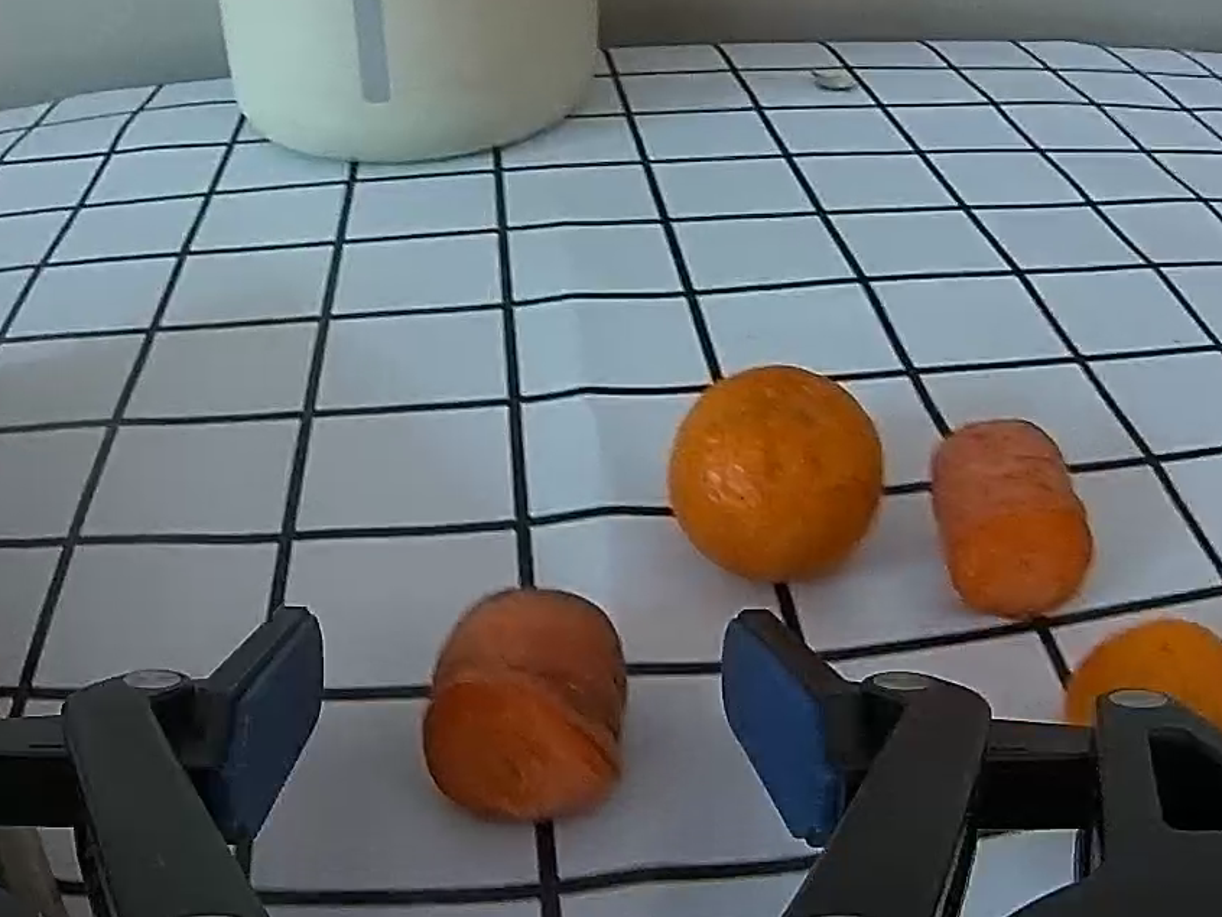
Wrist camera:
The breadth of the orange seen at (772,480) is about 3.8 cm.
In camera coordinates, the orange seen at (772,480) has a depth of 17.5 cm.
